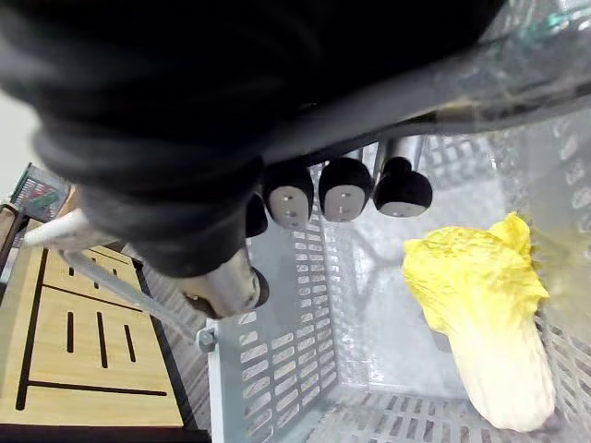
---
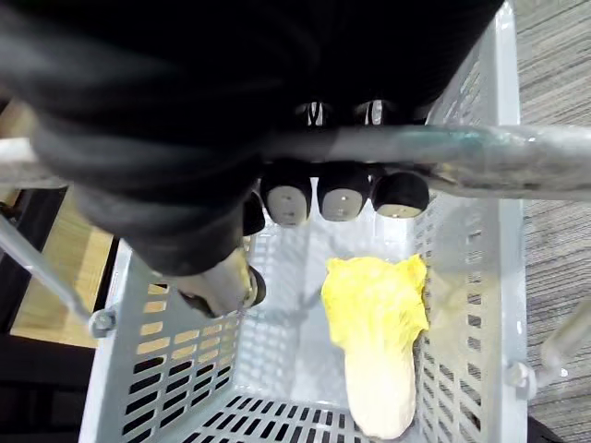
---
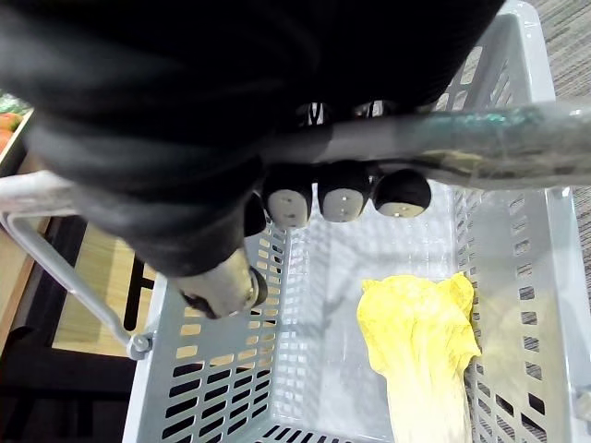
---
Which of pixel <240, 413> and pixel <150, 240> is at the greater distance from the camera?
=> pixel <240, 413>
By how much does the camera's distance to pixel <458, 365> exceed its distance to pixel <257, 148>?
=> 17.7 cm
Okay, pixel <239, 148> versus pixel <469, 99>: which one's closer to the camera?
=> pixel <239, 148>
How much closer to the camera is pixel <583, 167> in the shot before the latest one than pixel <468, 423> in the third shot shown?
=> 16.5 cm
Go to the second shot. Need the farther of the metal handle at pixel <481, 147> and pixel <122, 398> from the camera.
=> pixel <122, 398>
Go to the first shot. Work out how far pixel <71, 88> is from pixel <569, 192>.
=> 21.5 cm
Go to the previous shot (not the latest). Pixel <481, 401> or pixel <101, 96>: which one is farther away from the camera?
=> pixel <481, 401>
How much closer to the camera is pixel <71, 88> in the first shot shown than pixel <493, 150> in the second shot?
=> 2.8 cm
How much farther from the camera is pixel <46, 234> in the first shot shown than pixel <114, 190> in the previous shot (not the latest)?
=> 6.3 cm
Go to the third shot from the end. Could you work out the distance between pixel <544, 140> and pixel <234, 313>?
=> 20.4 cm
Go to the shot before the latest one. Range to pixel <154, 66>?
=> 4.2 cm
